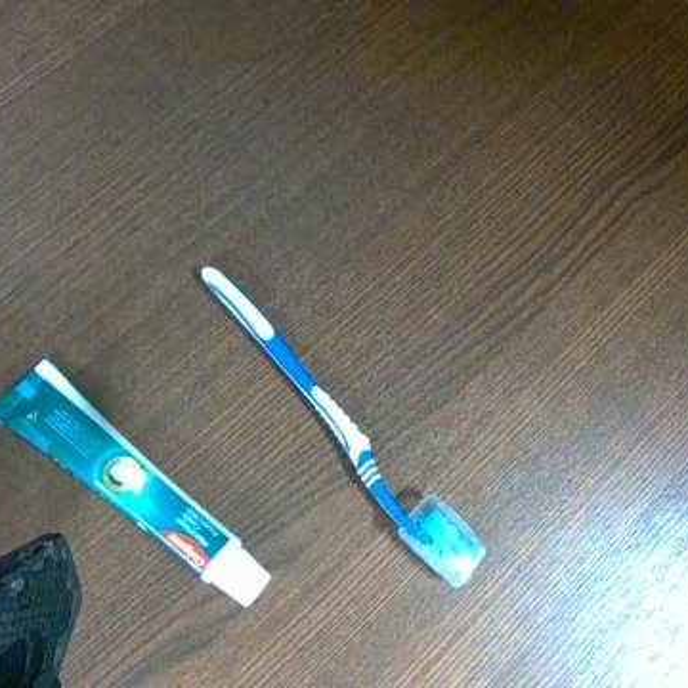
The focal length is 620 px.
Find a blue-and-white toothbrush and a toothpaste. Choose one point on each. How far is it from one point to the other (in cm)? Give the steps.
Blue-and-white toothbrush: at (440, 536), depth: about 27.3 cm
Toothpaste: at (44, 409), depth: about 27.8 cm
Gap in the image plane: about 18.6 cm
Depth gap = 27.8 - 27.3 = 0.5 cm
Distance = sqrt(gap in the image plane^2 + depth gap^2) = sqrt(18.6^2 + 0.5^2) = 18.6 cm
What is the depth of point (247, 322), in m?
0.30
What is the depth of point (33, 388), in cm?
28.2
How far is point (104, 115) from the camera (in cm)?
33.0
